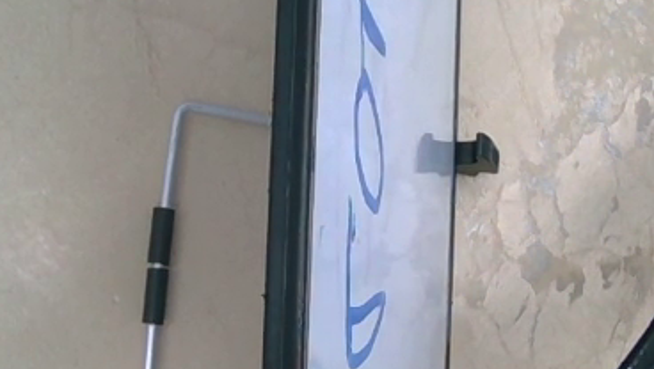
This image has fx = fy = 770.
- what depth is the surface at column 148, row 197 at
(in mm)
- Roughly 359mm
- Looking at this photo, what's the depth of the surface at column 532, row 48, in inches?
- Roughly 17.9in
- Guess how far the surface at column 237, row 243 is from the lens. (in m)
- Roughly 0.371m
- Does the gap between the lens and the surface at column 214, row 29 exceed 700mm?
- No
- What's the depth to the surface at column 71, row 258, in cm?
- Roughly 34.2cm
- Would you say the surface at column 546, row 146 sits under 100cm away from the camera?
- Yes
